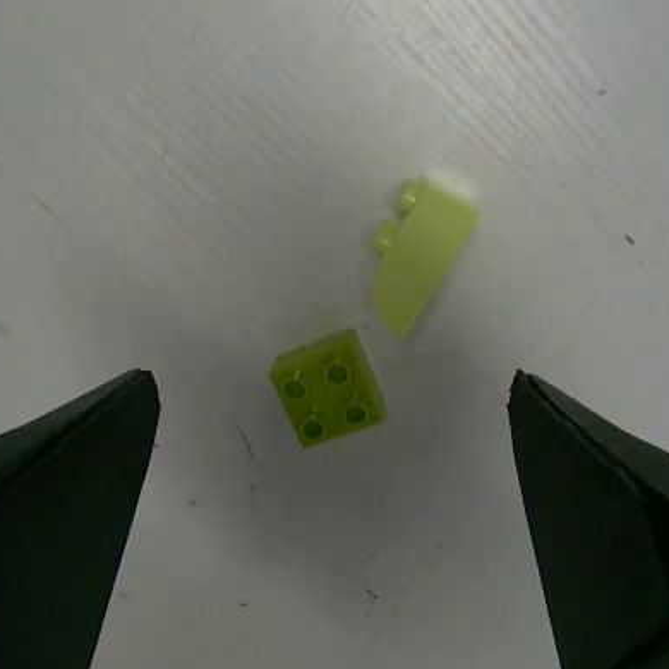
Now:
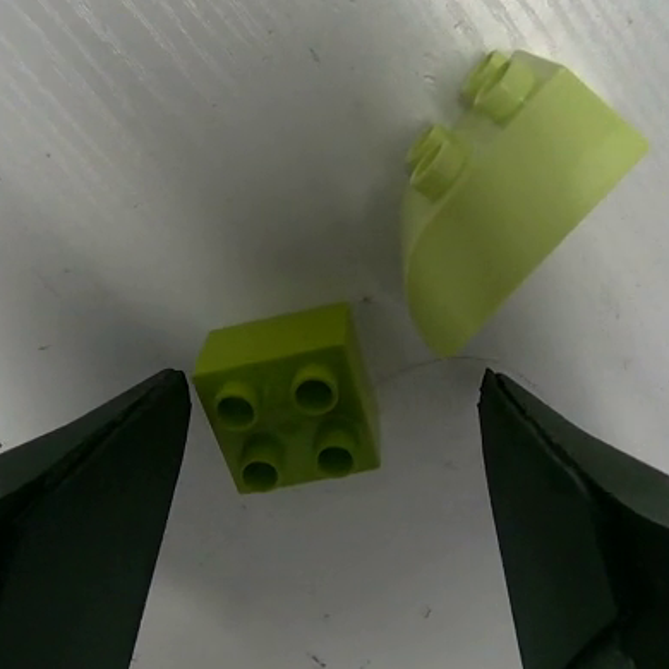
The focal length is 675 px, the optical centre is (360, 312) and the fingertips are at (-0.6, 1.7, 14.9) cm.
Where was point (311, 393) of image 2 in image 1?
[335, 374]
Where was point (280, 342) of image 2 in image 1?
[316, 349]
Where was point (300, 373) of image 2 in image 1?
[328, 364]
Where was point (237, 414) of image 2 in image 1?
[295, 392]
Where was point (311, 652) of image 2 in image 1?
[365, 586]
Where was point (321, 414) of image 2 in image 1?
[342, 386]
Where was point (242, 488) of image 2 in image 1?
[303, 439]
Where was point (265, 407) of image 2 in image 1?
[310, 386]
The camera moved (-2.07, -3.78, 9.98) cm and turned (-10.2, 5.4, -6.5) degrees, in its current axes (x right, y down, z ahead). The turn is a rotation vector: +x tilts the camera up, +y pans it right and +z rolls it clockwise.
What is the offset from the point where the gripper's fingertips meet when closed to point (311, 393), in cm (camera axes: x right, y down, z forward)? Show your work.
Match in image 1: (335, 374)
Lens distortion: small
With the camera's turn undone = (335, 374) rotated by (10.2, -5.4, 6.5) degrees = (271, 247)
Disparity in y = 247 − 393 = -146 px
Pixels from centre = 247 − 312 = -65 px
Depth = (focal length × move down − pixels from centre × move ahead) / disparity = (675 × (-3.78) − (-65) × 9.98) / (-146) = (-2551.5 − (-648.7)) / (-146) = -1902.8 / (-146) = 13.0 cm
Right of the camera = (x − centre x) × depth / focal length = (311 − 360) × 13.0 / 675 = -0.9 cm
Down from the camera = (y − centre y) × depth / focal length = (393 − 312) × 13.0 / 675 = 1.6 cm
Offset = (right, down, depth) − fingertips = (-0.9, 1.6, 13.0) − (-0.6, 1.7, 14.9) = (-0.3, -0.1, -1.9) cm
Between the fingers? maybe
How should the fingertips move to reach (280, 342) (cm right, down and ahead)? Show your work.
Match in image 1: (316, 349)
Lens distortion: small
With the camera's turn undone = (316, 349) rotated by (10.2, -5.4, 6.5) degrees = (254, 219)
Disparity in y = 219 − 342 = -123 px
Pixels from centre = 219 − 312 = -93 px
Depth = (focal length × move down − pixels from centre × move ahead) / disparity = (675 × (-3.78) − (-93) × 9.98) / (-123) = (-2551.5 − (-928.14)) / (-123) = -1623.36 / (-123) = 13.2 cm
Right of the camera = (x − centre x) × depth / focal length = (280 − 360) × 13.2 / 675 = -1.6 cm
Down from the camera = (y − centre y) × depth / focal length = (342 − 312) × 13.2 / 675 = 0.6 cm
Offset = (right, down, depth) − fingertips = (-1.6, 0.6, 13.2) − (-0.6, 1.7, 14.9) = (-1.0, -1.1, -1.7) cm
Between the fingers? no
